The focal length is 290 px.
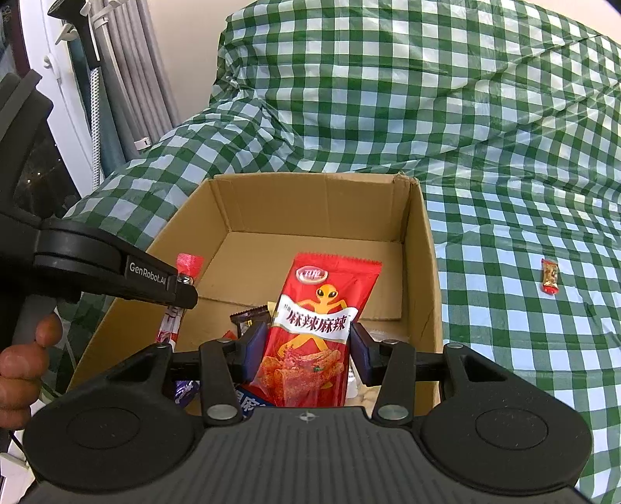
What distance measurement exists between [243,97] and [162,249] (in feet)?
1.41

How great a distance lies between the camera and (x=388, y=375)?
74 mm

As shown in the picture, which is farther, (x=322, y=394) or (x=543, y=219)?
(x=543, y=219)

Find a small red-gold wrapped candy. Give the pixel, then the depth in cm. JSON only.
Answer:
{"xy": [550, 277], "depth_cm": 31.9}

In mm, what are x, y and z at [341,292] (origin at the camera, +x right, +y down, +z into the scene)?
(18, 17, 156)

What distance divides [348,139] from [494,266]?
38.8 cm

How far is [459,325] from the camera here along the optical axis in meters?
0.31

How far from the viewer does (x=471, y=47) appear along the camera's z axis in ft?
1.27

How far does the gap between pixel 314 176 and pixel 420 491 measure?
1.131 ft

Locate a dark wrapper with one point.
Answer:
[248,316]

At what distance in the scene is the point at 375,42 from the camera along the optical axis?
1.469 ft

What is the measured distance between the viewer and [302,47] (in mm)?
492

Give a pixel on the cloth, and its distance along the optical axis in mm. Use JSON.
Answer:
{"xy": [505, 233], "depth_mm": 402}

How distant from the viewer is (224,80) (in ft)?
2.05

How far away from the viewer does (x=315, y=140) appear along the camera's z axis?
60.0cm

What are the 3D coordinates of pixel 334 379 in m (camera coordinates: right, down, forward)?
(0.012, 0.054, 0.123)

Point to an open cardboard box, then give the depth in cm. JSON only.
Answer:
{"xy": [318, 202], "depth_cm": 37.2}

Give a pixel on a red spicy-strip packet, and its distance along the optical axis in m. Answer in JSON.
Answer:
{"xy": [314, 330], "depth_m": 0.139}

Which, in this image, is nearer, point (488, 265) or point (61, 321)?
point (61, 321)

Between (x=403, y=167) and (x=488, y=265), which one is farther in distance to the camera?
(x=403, y=167)

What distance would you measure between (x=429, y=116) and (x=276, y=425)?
1.939ft

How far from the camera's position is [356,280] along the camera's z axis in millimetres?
163
